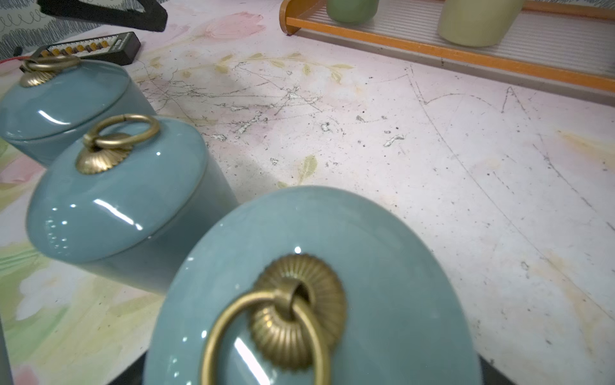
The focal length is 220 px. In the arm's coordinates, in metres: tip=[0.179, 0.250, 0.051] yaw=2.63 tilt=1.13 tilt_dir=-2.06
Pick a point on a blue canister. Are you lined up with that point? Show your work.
Blue canister: at (131, 195)
Where the gripper would land if lowered straight down: (305, 311)
Gap right in the picture: about -0.065 m
Gap up in the picture: about 0.029 m
Picture right, in the arm's axes = (cos(yaw), sin(yaw)) = (cos(2.63), sin(2.63)) = (-0.872, 0.490)
Picture up, in the arm's axes = (-sin(yaw), cos(yaw)) = (-0.490, -0.872)
Move = gap right * picture right + gap up * picture up = -0.065 * (-0.872, 0.490) + 0.029 * (-0.490, -0.872) = (0.042, -0.057) m
New position = tip + move = (0.179, 0.250) + (0.042, -0.057) = (0.221, 0.193) m
Length of the move = sqrt(0.042^2 + (-0.057)^2) = 0.071 m
Lined up (within 0.02 m)? 0.071 >= 0.02, so no
